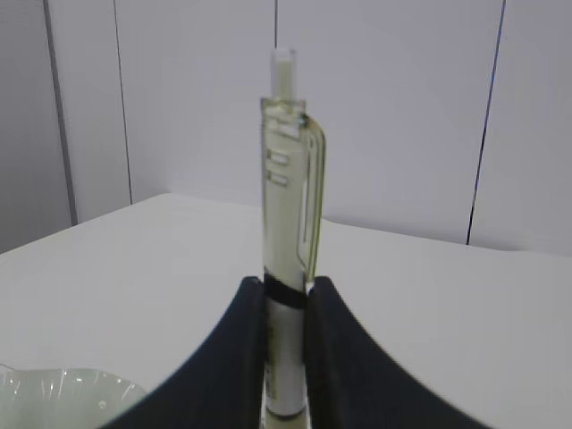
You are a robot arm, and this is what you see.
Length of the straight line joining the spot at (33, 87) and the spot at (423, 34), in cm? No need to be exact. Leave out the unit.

95

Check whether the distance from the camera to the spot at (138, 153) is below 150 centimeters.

yes

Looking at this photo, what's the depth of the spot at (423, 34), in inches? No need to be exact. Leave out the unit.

31

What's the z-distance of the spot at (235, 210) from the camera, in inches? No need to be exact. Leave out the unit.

39

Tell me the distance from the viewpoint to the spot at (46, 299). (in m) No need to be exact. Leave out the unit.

0.61

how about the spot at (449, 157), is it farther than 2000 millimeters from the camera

no

